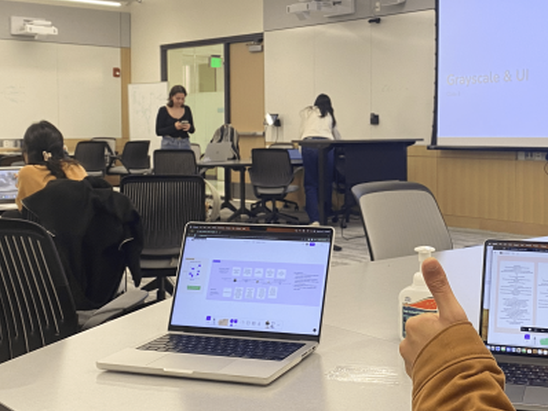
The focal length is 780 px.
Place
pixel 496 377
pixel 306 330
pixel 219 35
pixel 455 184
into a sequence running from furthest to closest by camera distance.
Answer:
pixel 219 35 > pixel 455 184 > pixel 306 330 > pixel 496 377

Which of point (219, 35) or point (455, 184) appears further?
point (219, 35)

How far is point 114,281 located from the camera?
11.2 ft

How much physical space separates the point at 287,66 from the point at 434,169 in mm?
3082

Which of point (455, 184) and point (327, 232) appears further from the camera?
point (455, 184)

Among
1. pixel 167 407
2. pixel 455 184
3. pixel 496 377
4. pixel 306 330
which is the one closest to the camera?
pixel 496 377

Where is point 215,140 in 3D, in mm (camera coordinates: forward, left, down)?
(9928, 712, -811)

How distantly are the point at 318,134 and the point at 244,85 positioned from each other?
297cm

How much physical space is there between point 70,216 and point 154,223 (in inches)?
44.8

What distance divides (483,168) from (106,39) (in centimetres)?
802

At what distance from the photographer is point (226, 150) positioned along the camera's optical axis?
9421mm

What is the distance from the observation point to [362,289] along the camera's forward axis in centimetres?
222

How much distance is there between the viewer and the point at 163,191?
430cm

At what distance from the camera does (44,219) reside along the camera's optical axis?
3179mm

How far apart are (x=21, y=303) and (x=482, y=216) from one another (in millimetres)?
6762

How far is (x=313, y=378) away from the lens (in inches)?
57.6

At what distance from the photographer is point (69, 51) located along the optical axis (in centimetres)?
1349

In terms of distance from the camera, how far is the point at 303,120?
32.4 feet

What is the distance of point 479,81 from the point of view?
25.9ft

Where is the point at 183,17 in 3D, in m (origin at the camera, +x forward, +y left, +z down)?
(12.72, 1.42, -3.02)

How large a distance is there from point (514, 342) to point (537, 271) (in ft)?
0.48

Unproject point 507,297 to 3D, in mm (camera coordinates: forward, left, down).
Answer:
(1491, -455, 181)

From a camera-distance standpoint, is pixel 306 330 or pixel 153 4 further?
pixel 153 4
